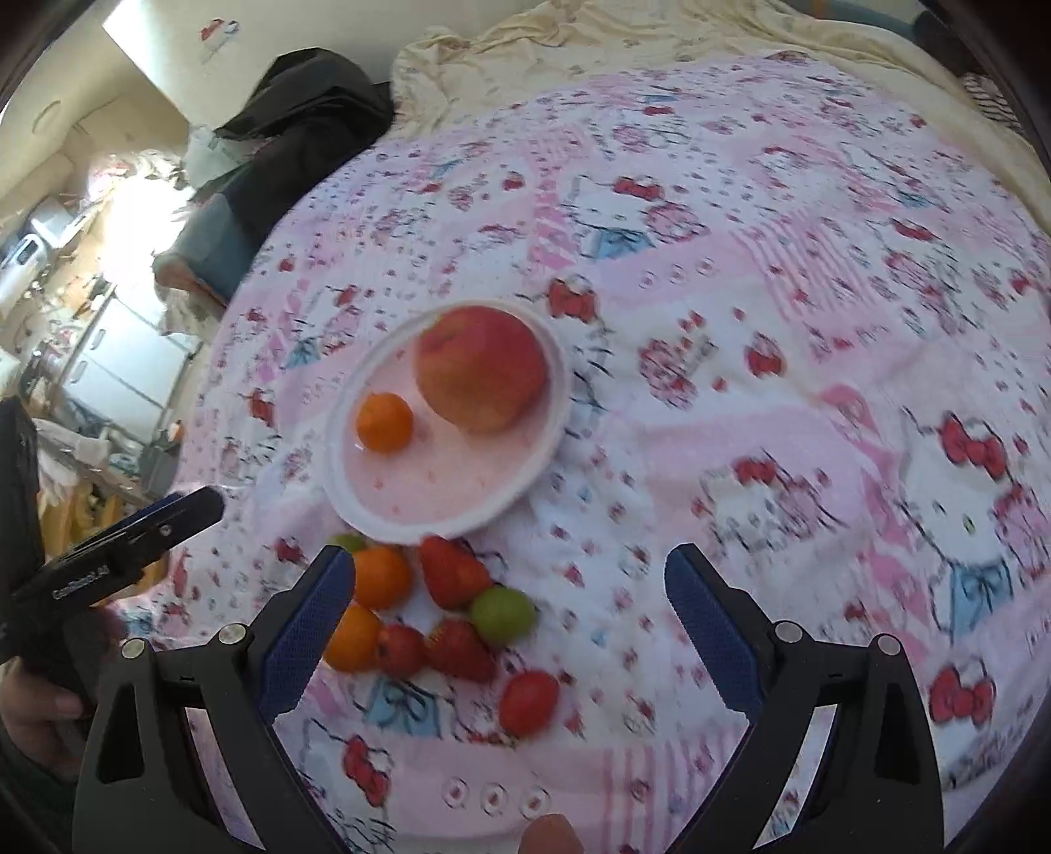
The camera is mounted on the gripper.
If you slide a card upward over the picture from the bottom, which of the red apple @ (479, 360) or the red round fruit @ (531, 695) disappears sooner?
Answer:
The red round fruit
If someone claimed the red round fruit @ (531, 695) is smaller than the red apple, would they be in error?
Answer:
No
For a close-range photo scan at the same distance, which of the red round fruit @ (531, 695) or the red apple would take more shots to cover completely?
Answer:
The red apple
